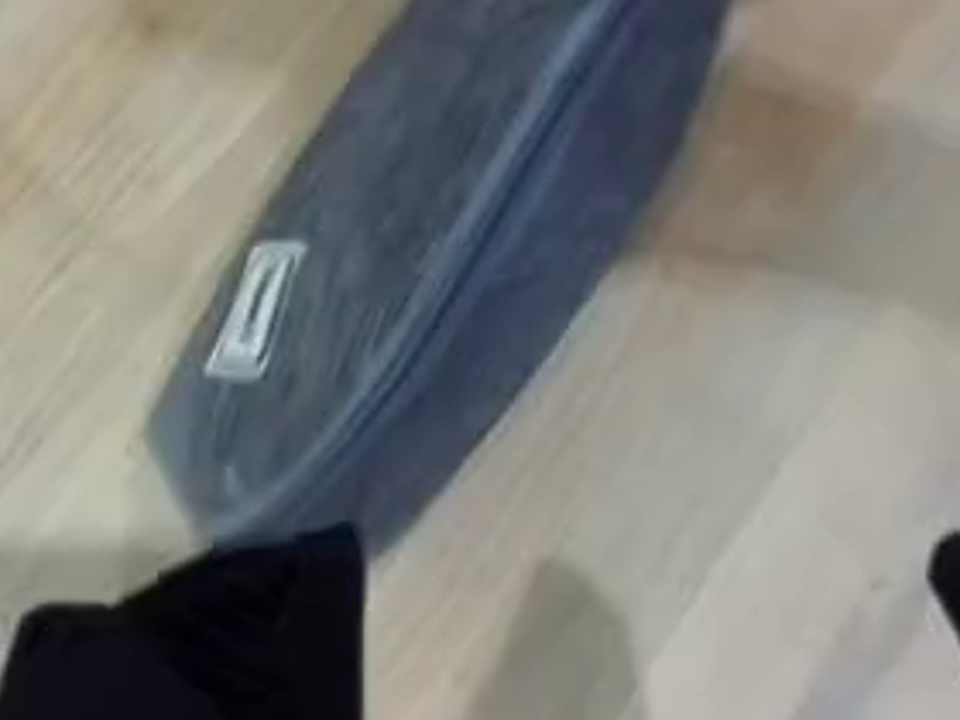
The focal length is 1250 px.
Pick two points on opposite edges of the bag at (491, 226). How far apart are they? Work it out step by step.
Actual size ≈ 8.6 cm
Endpoints: (330, 111), (587, 294)
Apparent size = √((587 - 330)² + (294 - 111)²) = 315 px
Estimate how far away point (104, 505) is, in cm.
34.9
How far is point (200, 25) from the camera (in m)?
0.376
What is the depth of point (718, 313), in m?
0.402
